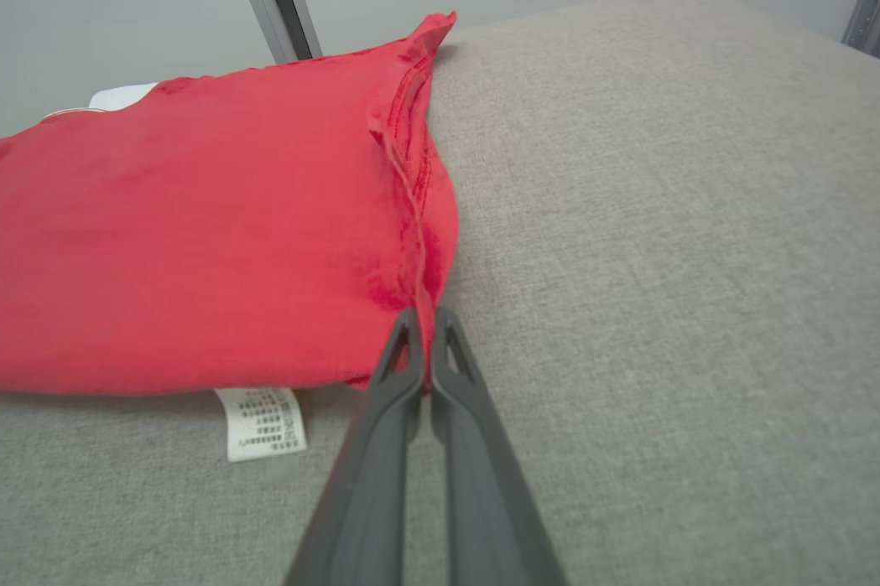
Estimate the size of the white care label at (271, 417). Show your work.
Real size: about 2.4 cm
Endpoints: (228, 425), (300, 412)
Apparent size = sqrt((300 - 228)^2 + (425 - 412)^2) = 73 px
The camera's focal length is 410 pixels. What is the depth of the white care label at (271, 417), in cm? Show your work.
Depth = focal length * real size / apparent size = 410 * 2.4 / 73 = 13.5 cm
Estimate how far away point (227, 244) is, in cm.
18.3
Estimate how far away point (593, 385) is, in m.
0.122
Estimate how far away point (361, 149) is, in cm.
21.6
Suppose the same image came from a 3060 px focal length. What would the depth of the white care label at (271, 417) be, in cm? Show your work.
Depth = focal length * real size / apparent size = 3060 * 2.4 / 73 = 100.6 cm
